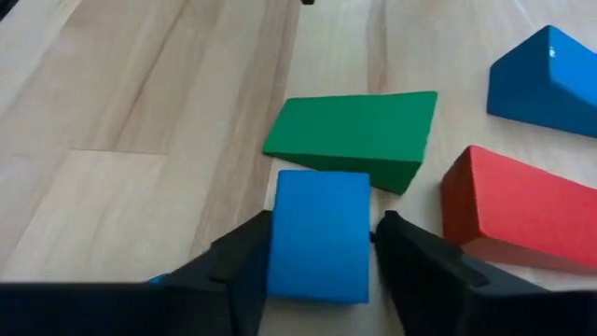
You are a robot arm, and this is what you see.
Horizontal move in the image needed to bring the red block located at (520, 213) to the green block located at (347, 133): left.
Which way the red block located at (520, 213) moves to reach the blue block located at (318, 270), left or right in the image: left.
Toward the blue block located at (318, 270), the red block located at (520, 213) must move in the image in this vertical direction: down.
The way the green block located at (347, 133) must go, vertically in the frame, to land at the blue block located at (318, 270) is down.
